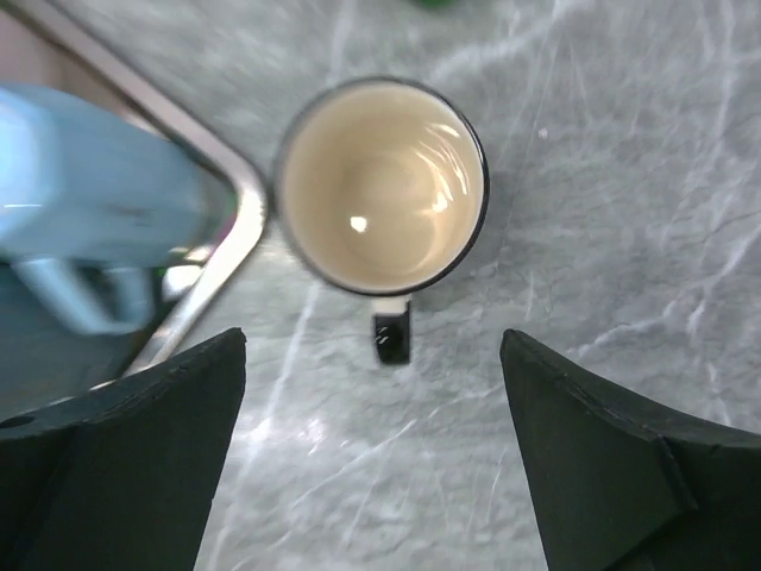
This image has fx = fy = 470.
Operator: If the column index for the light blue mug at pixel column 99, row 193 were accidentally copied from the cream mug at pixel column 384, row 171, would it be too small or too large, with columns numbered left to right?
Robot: Too large.
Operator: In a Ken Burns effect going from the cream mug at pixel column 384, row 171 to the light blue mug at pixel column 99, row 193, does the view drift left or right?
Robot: Left.
